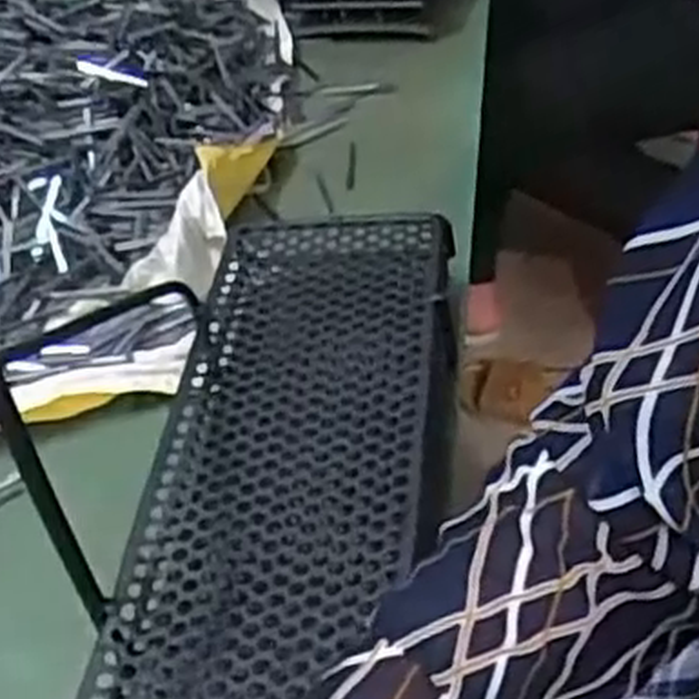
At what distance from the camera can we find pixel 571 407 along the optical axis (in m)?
0.426

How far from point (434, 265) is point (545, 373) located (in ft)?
2.918

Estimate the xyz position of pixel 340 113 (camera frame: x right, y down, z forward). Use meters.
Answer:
(-0.008, -0.211, 0.976)

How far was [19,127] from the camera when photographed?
3.014 feet

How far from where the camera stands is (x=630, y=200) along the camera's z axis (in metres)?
1.319

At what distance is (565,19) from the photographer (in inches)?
46.60

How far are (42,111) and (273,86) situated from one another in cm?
21.2

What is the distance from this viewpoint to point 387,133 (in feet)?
3.053

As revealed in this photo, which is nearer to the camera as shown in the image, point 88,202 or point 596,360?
point 596,360

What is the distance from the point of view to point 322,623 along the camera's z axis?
1.692ft

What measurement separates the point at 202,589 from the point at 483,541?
189 mm

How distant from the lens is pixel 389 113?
96.0 centimetres

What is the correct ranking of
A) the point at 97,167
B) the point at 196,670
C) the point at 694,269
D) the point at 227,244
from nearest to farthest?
the point at 694,269 < the point at 196,670 < the point at 227,244 < the point at 97,167

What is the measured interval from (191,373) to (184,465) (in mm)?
77

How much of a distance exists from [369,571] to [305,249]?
257mm

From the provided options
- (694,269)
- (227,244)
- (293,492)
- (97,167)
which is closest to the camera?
(694,269)

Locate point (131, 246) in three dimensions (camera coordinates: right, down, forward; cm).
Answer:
(-16.3, -7.8, 81.9)

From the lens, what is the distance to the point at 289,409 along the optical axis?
61.9 cm

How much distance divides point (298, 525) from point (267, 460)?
1.92 inches

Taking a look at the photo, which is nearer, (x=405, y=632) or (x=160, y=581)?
(x=405, y=632)

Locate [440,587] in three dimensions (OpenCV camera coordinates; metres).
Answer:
(0.032, 0.084, 0.396)

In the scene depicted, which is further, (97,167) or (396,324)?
(97,167)

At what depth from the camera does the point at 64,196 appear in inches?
33.38
